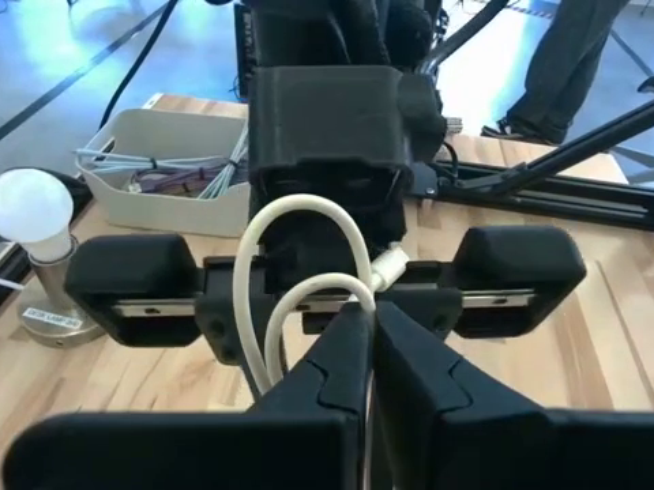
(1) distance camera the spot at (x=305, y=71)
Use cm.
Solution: About 12.9 cm.
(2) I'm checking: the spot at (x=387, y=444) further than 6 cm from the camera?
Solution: Yes.
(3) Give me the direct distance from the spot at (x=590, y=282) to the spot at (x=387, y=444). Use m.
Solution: About 0.499 m.
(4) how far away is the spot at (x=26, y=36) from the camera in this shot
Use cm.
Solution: About 299.0 cm.
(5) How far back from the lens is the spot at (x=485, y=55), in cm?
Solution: About 309.3 cm.
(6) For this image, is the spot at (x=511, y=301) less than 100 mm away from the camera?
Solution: No.
